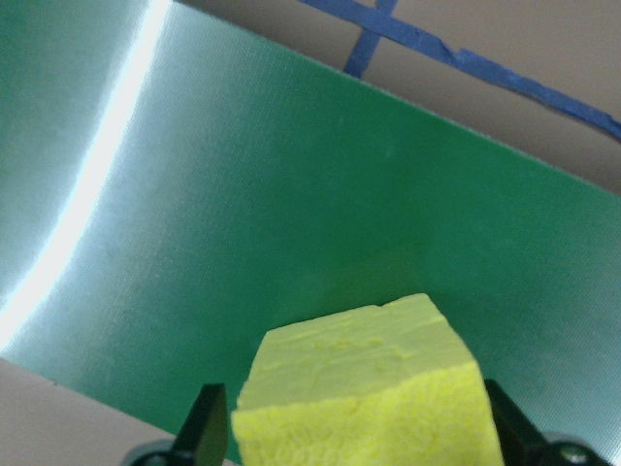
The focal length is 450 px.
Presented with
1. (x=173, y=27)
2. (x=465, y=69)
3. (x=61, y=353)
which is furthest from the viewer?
(x=465, y=69)

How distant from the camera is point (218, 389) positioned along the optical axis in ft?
0.460

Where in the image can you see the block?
(374, 383)

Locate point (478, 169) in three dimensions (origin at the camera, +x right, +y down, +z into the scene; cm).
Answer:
(5.5, -2.1, 15.1)

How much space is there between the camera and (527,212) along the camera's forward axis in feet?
0.500

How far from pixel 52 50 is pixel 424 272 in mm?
151

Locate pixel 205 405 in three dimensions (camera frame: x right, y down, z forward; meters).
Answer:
(-0.032, 0.050, 0.130)

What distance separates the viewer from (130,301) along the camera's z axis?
0.167m

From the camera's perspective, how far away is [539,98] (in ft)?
0.699

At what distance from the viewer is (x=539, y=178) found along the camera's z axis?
15.0 cm

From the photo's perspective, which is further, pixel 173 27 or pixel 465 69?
pixel 465 69

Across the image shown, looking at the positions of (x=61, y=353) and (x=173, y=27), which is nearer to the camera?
(x=173, y=27)

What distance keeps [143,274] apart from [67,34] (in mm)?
87

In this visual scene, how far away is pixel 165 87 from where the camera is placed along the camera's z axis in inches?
6.08

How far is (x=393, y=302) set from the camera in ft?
0.523

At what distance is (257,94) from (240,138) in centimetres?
1.6

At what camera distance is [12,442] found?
26.4 cm

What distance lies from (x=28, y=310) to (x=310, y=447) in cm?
12.2
